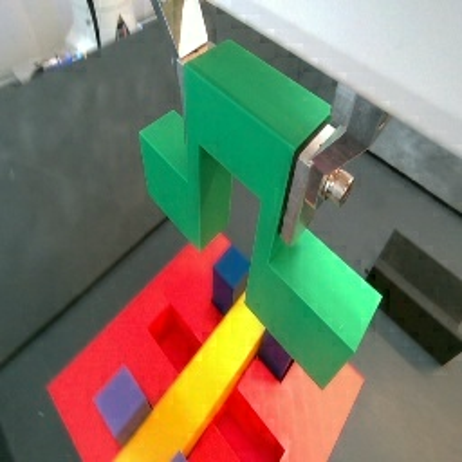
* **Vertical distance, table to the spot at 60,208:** 73mm
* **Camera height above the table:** 347mm
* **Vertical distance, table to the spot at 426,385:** 0mm
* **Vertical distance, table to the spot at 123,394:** 108mm
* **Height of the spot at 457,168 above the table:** 42mm
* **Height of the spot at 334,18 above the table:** 323mm
